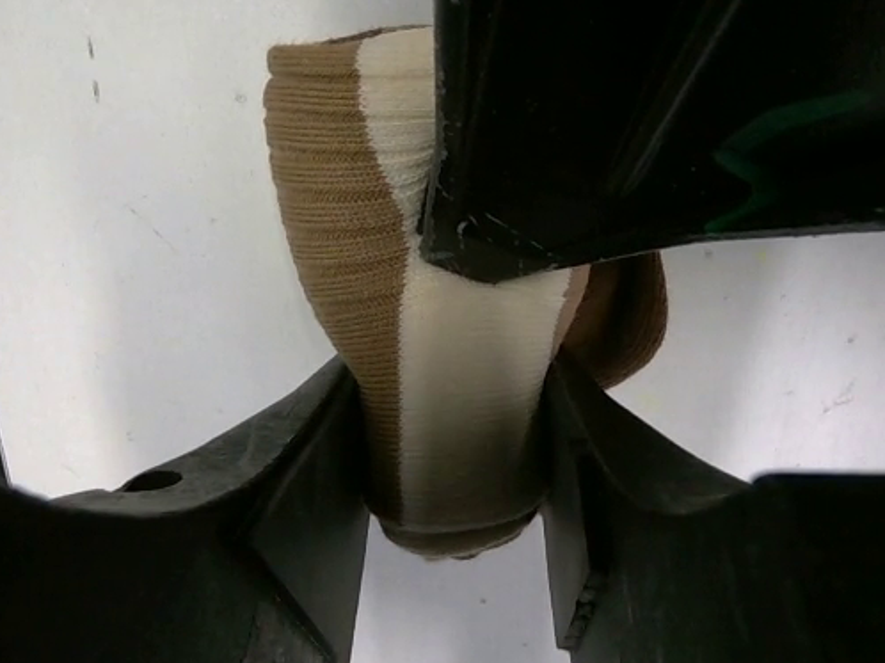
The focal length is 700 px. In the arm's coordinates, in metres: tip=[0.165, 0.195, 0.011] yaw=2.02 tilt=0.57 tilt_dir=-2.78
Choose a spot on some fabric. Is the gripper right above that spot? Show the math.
Fabric: pixel (450, 354)
Where the gripper would land: (457, 349)
Offset right in the image ≈ -0.001 m
Offset up in the image ≈ 0.016 m
Image right, in the arm's axes = (cos(yaw), sin(yaw)) = (cos(2.02), sin(2.02)) = (-0.434, 0.901)
Image up, in the arm's axes = (-sin(yaw), cos(yaw)) = (-0.901, -0.434)
Move = offset right × image right + offset up × image up = -0.001 × (-0.434, 0.901) + 0.016 × (-0.901, -0.434) = (-0.014, -0.008) m
New position = tip + move = (0.165, 0.195) + (-0.014, -0.008) = (0.151, 0.187) m
Distance to move = √((-0.014)² + (-0.008)²) = 0.016 m
Lined up (within 0.02 m)? 0.016 < 0.02, so yes
